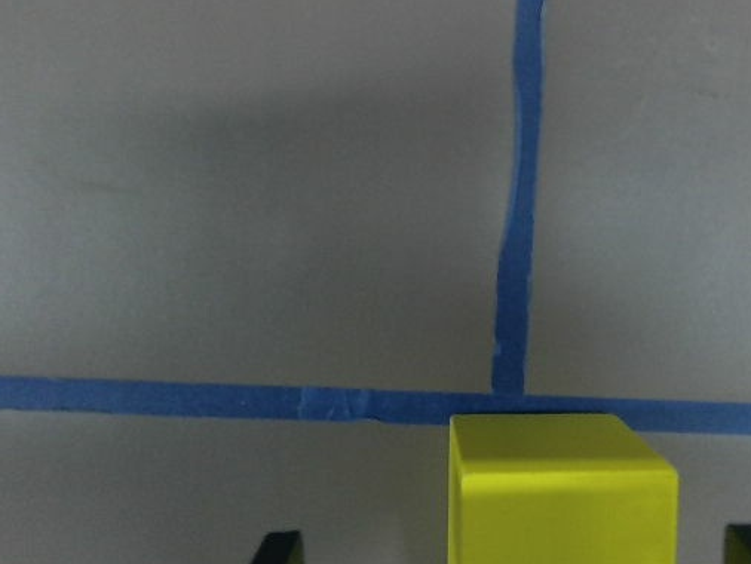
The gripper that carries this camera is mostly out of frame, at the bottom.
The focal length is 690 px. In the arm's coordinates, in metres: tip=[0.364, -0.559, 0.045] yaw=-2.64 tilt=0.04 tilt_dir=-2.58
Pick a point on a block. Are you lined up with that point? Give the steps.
Block: at (564, 502)
Going straight down, the gripper lands at: (508, 542)
Offset right in the image ≈ 0.013 m
Offset up in the image ≈ 0.010 m
Image right, in the arm's axes = (cos(yaw), sin(yaw)) = (cos(-2.64), sin(-2.64)) = (-0.877, -0.481)
Image up, in the arm's axes = (-sin(yaw), cos(yaw)) = (0.481, -0.877)
Move = offset right · image right + offset up · image up = 0.013 · (-0.877, -0.481) + 0.010 · (0.481, -0.877) = (-0.007, -0.015) m
Goal = tip + move = (0.364, -0.559) + (-0.007, -0.015) = (0.357, -0.574) m
Distance to move = √((-0.007)² + (-0.015)²) = 0.017 m
Lined up (within 0.02 m)? 0.017 < 0.02, so yes
